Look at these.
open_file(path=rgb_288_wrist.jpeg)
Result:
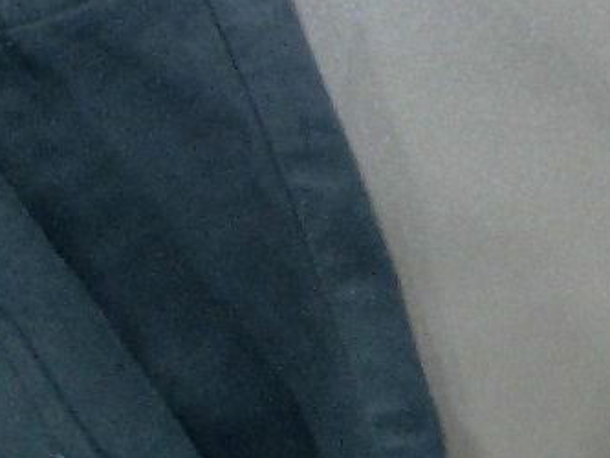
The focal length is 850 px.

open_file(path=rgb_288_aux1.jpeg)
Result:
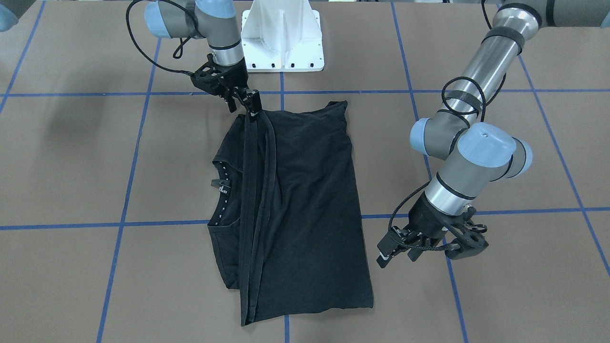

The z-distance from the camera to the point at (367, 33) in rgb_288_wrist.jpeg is 17.7 centimeters.
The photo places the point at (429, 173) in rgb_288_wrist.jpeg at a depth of 17.2 centimeters.
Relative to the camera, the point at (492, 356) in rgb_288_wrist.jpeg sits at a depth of 16.7 centimeters.
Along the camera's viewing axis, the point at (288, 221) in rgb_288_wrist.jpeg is 17.2 centimeters out.
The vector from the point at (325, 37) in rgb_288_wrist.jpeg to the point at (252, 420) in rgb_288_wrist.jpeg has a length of 8.0 centimeters.
